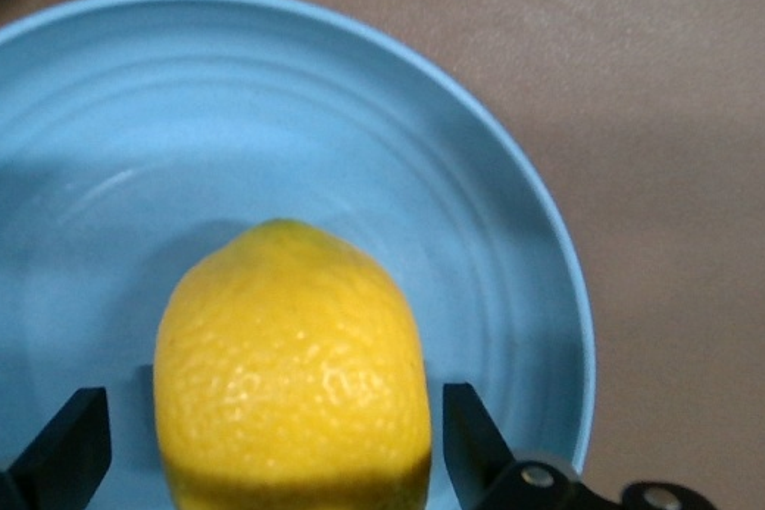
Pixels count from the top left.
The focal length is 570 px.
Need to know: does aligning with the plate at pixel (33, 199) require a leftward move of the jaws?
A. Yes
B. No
A
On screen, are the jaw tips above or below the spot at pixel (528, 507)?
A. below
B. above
B
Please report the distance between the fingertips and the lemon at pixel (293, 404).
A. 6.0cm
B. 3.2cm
A
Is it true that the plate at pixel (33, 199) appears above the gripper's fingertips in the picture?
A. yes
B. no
A
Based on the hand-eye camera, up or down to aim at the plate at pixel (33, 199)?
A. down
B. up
B
